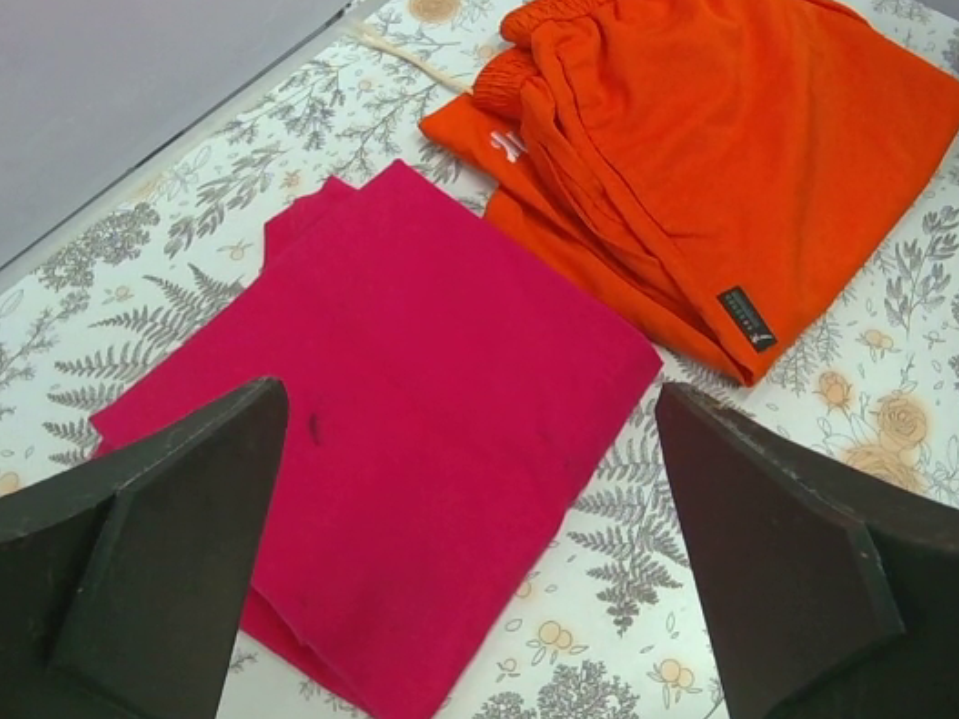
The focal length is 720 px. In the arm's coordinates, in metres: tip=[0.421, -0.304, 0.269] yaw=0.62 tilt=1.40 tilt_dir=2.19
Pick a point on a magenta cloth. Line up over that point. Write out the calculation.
Magenta cloth: at (461, 384)
Going straight down, the gripper lands at: (473, 581)
Offset right in the picture ≈ -0.008 m
Offset up in the picture ≈ 0.101 m
Picture right, in the arm's axes = (cos(yaw), sin(yaw)) = (cos(0.62), sin(0.62)) = (0.814, 0.581)
Picture up, in the arm's axes = (-sin(yaw), cos(yaw)) = (-0.581, 0.814)
Move = offset right * picture right + offset up * picture up = -0.008 * (0.814, 0.581) + 0.101 * (-0.581, 0.814) = (-0.065, 0.078) m
New position = tip + move = (0.421, -0.304) + (-0.065, 0.078) = (0.356, -0.226) m
Distance to move = sqrt((-0.065)^2 + 0.078^2) = 0.102 m
Lined up already (within 0.02 m)? 0.102 >= 0.02, so no
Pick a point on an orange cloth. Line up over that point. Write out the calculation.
Orange cloth: at (728, 139)
Going straight down, the gripper lands at: (473, 581)
Offset right in the picture ≈ 0.157 m
Offset up in the picture ≈ 0.254 m
Picture right, in the arm's axes = (cos(yaw), sin(yaw)) = (cos(0.62), sin(0.62)) = (0.814, 0.581)
Picture up, in the arm's axes = (-sin(yaw), cos(yaw)) = (-0.581, 0.814)
Move = offset right * picture right + offset up * picture up = 0.157 * (0.814, 0.581) + 0.254 * (-0.581, 0.814) = (-0.020, 0.298) m
New position = tip + move = (0.421, -0.304) + (-0.020, 0.298) = (0.401, -0.006) m
Distance to move = sqrt((-0.020)^2 + 0.298^2) = 0.299 m
Lined up already (within 0.02 m)? 0.299 >= 0.02, so no
